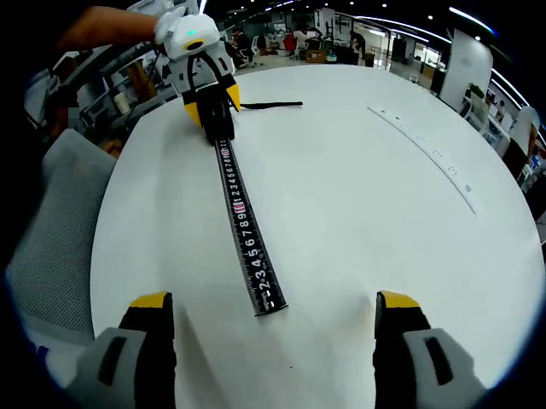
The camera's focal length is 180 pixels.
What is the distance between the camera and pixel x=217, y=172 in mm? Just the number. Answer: 222
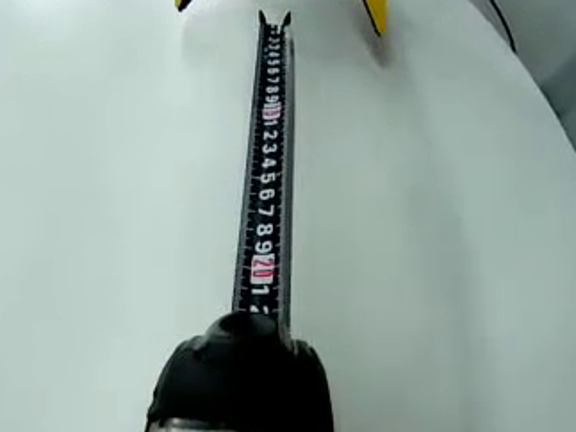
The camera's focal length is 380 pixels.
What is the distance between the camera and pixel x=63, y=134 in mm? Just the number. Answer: 209
